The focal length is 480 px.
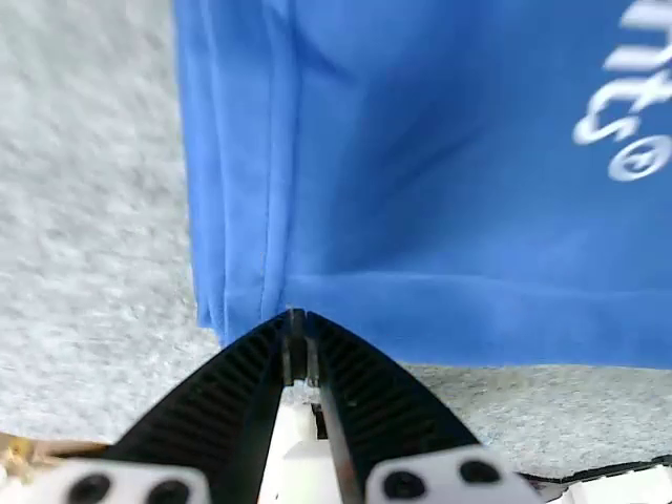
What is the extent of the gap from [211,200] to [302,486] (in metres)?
0.122

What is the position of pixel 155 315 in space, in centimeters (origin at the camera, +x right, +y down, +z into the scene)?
(-5.7, 2.3, 16.3)

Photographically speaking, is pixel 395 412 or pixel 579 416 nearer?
pixel 395 412

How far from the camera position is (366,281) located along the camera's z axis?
0.495 ft

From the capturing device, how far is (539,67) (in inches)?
4.02

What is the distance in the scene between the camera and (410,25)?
9.5 centimetres

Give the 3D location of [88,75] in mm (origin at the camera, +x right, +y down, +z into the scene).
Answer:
(-50, -37, 102)

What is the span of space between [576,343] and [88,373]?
0.608ft

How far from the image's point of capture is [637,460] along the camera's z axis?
27.7 cm

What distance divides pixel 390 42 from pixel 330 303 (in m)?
0.084

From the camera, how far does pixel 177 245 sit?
139 mm

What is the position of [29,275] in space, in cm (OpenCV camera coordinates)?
(-9.0, 0.9, 14.7)

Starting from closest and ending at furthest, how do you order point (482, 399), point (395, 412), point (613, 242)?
point (395, 412) < point (613, 242) < point (482, 399)

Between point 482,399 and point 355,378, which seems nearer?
point 355,378

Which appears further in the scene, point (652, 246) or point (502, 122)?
point (652, 246)

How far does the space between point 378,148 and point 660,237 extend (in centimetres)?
9.0

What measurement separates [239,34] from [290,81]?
0.014 m

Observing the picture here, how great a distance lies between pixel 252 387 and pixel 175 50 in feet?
0.235

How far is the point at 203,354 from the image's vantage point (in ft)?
0.596

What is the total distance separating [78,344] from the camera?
6.92 inches

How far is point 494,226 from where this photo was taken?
13.5 cm

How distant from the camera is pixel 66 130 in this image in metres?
0.111

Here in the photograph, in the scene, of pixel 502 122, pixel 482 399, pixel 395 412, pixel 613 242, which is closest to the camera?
pixel 395 412
